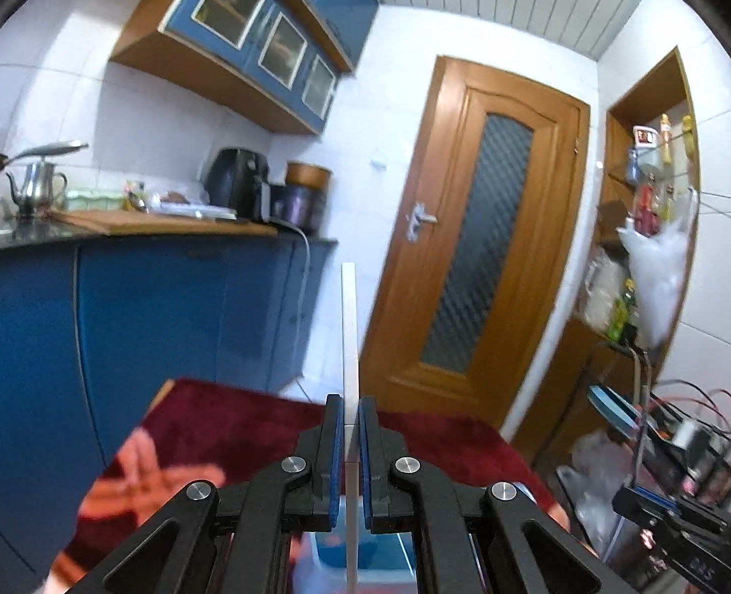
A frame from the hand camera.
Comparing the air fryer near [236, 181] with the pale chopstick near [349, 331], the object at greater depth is the air fryer.
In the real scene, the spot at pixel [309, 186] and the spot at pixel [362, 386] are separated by 1.00 meters, point to point.
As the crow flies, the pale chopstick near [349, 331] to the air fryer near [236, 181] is 1.06 meters.
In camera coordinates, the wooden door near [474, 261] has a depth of 1.34 meters.
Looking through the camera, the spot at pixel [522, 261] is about 1.30 meters away.
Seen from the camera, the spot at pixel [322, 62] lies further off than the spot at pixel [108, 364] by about 0.70 meters.
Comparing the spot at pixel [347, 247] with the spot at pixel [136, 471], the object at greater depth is the spot at pixel [347, 247].
